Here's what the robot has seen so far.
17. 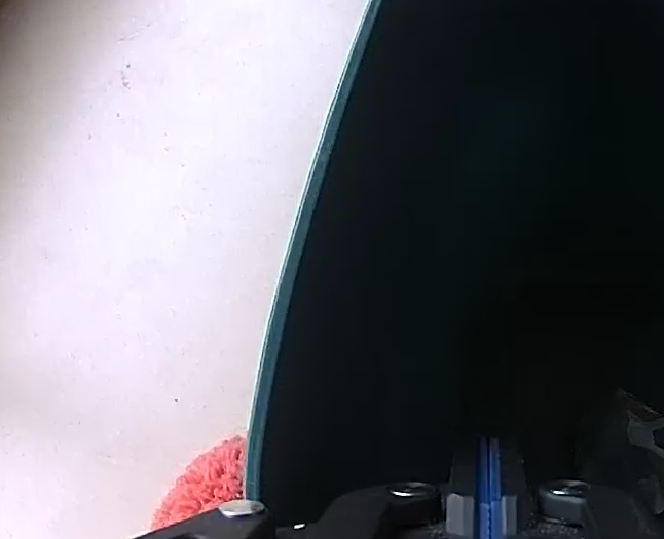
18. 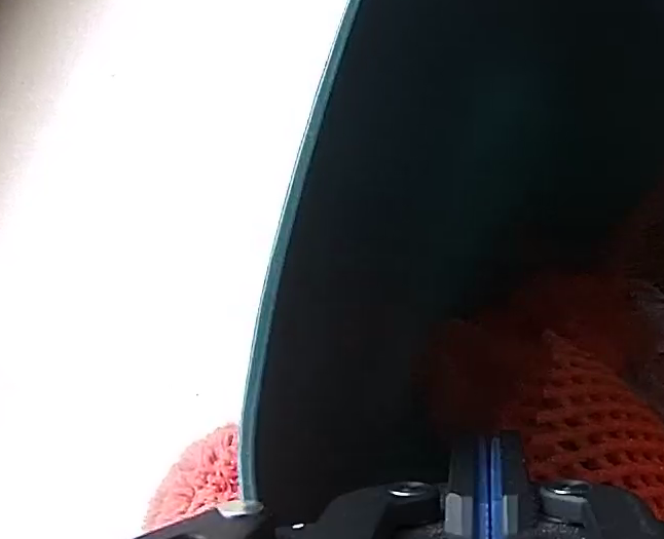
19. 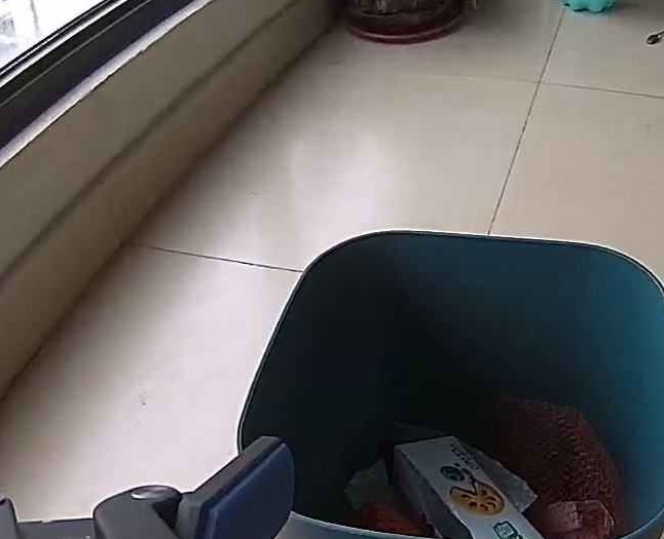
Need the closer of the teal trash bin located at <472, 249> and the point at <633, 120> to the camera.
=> teal trash bin located at <472, 249>
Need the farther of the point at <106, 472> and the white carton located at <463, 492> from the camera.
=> point at <106, 472>
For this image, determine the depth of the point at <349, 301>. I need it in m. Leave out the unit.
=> 0.494
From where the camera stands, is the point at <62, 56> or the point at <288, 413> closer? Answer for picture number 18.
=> point at <288, 413>
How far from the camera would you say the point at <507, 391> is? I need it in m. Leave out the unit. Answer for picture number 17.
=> 0.366
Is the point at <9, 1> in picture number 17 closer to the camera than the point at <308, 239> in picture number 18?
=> No
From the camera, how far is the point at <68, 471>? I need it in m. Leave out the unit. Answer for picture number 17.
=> 0.405
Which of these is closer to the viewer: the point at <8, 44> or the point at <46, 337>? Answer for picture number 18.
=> point at <46, 337>
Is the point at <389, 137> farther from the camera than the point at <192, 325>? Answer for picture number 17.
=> No
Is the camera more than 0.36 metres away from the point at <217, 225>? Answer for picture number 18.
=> Yes
